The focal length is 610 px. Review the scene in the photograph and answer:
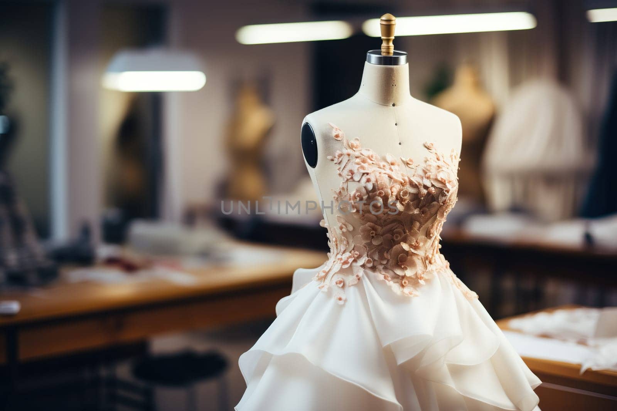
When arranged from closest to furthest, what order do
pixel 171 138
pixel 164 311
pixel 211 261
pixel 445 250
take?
pixel 164 311, pixel 211 261, pixel 445 250, pixel 171 138

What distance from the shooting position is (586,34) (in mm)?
4785

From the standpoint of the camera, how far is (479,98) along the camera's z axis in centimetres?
506

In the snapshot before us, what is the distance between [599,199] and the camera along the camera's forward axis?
407 centimetres

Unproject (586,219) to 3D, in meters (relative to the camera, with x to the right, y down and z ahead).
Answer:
(1.85, 0.10, 4.04)

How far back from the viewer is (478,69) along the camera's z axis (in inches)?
212

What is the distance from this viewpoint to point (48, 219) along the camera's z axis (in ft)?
15.6

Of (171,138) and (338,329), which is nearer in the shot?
(338,329)

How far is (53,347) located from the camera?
2631 mm

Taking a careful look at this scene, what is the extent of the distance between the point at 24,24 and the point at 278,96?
2450 millimetres

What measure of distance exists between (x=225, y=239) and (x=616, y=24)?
3270mm

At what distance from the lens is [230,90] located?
584 cm

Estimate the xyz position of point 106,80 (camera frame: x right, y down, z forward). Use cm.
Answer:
(-162, -100, 486)

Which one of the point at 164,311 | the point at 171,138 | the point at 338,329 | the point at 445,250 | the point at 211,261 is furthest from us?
the point at 171,138

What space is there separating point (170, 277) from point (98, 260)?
2.04ft

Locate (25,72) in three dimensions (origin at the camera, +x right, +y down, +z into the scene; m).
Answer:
(-2.08, -0.98, 4.48)

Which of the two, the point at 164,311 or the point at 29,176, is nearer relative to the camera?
the point at 164,311

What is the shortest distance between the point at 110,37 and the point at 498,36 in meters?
3.34

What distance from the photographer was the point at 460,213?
492cm

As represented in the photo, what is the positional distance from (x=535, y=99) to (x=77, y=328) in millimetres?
3734

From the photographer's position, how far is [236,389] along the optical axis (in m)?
3.46

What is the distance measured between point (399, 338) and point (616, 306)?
12.8 ft
